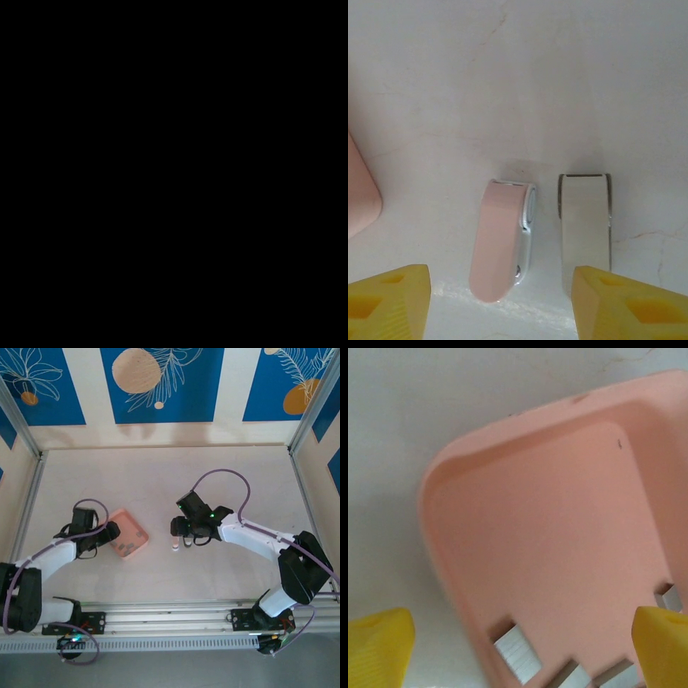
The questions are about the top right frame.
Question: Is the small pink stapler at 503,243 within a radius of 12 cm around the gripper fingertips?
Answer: Yep

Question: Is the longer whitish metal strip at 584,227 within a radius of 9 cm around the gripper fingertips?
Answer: Yep

